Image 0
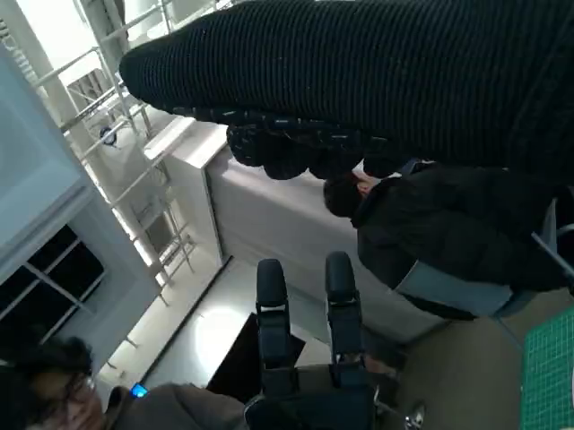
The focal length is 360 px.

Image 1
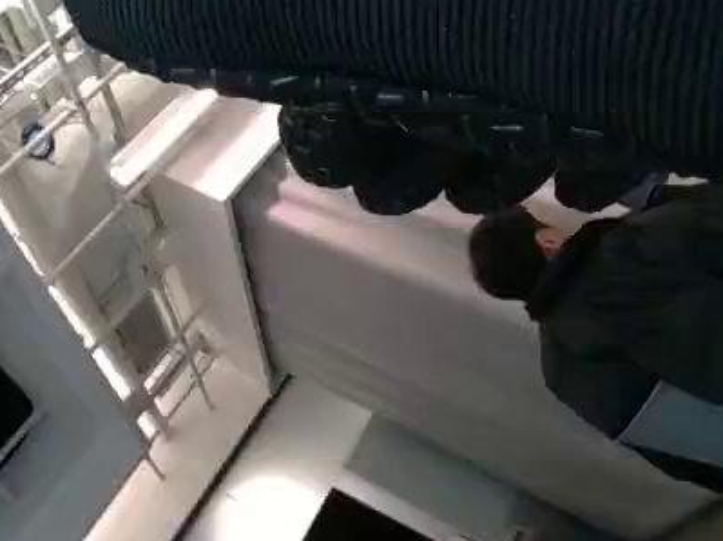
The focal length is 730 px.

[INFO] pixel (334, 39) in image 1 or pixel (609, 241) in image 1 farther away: pixel (609, 241) in image 1
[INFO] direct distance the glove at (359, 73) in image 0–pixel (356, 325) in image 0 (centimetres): 18.2
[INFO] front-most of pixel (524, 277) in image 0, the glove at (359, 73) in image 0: glove at (359, 73) in image 0
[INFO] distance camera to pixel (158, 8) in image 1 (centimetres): 7.6
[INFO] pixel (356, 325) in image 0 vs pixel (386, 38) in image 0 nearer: pixel (386, 38) in image 0
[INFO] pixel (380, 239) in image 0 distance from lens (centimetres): 94.7
